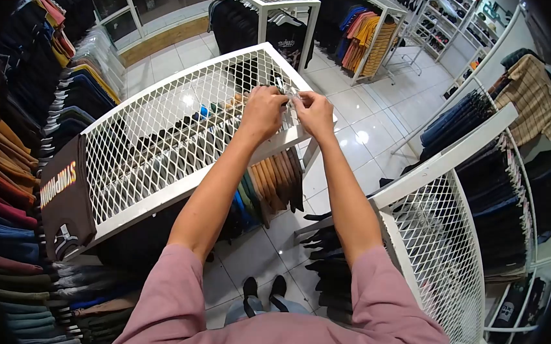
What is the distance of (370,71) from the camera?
6.135ft

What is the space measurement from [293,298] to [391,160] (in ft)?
5.03

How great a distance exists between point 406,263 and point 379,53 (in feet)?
6.65

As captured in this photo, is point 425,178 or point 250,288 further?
point 250,288

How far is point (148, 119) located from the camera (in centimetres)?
46.5

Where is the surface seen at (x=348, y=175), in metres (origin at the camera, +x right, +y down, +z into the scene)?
(0.139, 0.006, 0.364)

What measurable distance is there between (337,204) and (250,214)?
43.7 cm

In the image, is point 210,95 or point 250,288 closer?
point 210,95

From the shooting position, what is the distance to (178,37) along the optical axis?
2.14 meters

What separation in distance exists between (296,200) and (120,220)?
0.65 m

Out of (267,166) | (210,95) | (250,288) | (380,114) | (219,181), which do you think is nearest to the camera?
(219,181)

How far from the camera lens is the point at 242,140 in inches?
13.59

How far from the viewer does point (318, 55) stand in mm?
2209

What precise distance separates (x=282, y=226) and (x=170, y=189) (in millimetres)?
1133

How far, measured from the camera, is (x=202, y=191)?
1.006 ft

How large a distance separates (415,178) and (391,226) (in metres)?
0.13

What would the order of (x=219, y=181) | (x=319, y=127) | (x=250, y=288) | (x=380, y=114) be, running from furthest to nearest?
(x=380, y=114)
(x=250, y=288)
(x=319, y=127)
(x=219, y=181)

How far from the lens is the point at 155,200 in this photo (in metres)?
0.38

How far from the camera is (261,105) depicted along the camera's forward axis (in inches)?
14.34

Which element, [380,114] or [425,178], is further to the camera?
[380,114]

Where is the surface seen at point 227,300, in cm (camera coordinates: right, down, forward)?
(-34.2, 91.8, 117.5)

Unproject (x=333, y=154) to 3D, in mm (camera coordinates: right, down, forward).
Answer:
(113, -34, 373)

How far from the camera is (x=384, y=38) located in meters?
1.39
